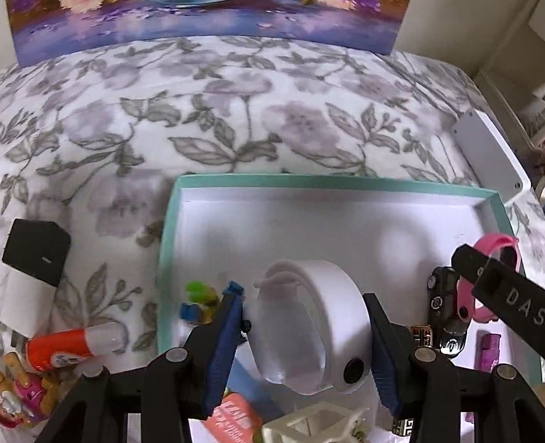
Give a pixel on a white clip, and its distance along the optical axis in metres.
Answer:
(318,439), 0.108 metres

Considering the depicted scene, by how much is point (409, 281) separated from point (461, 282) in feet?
0.16

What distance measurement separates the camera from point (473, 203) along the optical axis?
237 millimetres

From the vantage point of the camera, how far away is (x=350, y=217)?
218 mm

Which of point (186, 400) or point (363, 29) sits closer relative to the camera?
point (186, 400)

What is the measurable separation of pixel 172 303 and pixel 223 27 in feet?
1.09

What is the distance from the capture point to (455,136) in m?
0.29

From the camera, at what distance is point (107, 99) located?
24.9 centimetres

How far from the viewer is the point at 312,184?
20.4 cm

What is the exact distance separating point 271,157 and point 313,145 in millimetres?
41

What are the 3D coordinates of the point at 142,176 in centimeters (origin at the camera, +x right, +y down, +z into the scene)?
(-10.3, -3.5, 21.0)

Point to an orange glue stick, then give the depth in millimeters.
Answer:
(73, 348), 136 millimeters

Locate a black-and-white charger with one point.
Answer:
[34, 270]

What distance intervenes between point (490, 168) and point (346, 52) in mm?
237

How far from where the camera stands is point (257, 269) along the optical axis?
0.629 ft

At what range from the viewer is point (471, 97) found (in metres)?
0.35

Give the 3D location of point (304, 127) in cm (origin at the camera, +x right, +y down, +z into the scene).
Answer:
(2.9, -8.7, 25.6)

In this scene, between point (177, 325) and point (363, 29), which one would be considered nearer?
point (177, 325)

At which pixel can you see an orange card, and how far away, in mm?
(238,430), 127 mm

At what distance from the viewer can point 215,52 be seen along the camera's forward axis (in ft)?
0.98

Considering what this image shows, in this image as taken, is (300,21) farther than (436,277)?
Yes

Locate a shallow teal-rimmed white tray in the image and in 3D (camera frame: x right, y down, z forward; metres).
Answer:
(332, 186), at (0.043, -0.026, 0.207)

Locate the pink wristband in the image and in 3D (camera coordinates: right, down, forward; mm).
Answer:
(498, 249), at (140, 17, 139)
